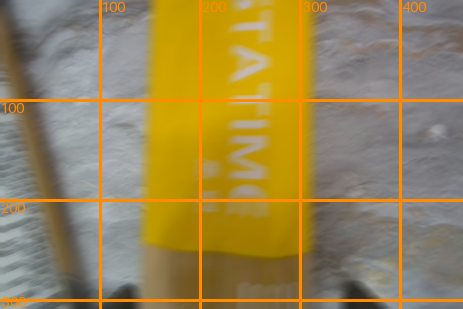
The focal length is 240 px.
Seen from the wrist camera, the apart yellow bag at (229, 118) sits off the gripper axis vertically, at 5.7 cm up.
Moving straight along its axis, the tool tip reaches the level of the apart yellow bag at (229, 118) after 3.8 cm.
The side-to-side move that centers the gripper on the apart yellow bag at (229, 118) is 0.2 cm to the left.
